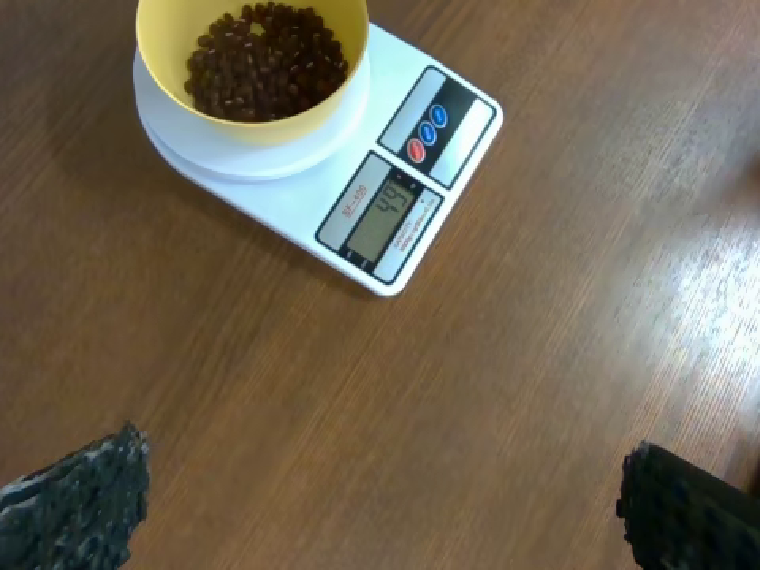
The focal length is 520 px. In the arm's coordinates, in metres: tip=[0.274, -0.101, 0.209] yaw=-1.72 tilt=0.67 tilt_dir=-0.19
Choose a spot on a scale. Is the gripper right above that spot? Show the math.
Scale: at (393, 214)
Where the gripper would land: (378, 420)
Error right in the image: about 0.006 m
Error up in the image: about 0.125 m
Image right, in the arm's axes = (cos(yaw), sin(yaw)) = (cos(-1.72), sin(-1.72)) = (-0.149, -0.989)
Image up, in the arm's axes = (-sin(yaw), cos(yaw)) = (0.989, -0.149)
Move = error right * image right + error up * image up = 0.006 * (-0.149, -0.989) + 0.125 * (0.989, -0.149) = (0.123, -0.025) m
New position = tip + move = (0.274, -0.101) + (0.123, -0.025) = (0.397, -0.126) m
Distance to move = sqrt(0.123^2 + (-0.025)^2) = 0.126 m
Lined up (within 0.02 m)? 0.126 >= 0.02, so no
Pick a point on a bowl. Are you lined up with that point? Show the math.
Bowl: at (165, 57)
Where the gripper would land: (378, 420)
Error right in the image: about -0.120 m
Error up in the image: about 0.192 m
Image right, in the arm's axes = (cos(yaw), sin(yaw)) = (cos(-1.72), sin(-1.72)) = (-0.149, -0.989)
Image up, in the arm's axes = (-sin(yaw), cos(yaw)) = (0.989, -0.149)
Move = error right * image right + error up * image up = -0.120 * (-0.149, -0.989) + 0.192 * (0.989, -0.149) = (0.208, 0.090) m
New position = tip + move = (0.274, -0.101) + (0.208, 0.090) = (0.482, -0.011) m
Distance to move = sqrt(0.208^2 + 0.090^2) = 0.227 m
Lined up (within 0.02 m)? 0.227 >= 0.02, so no
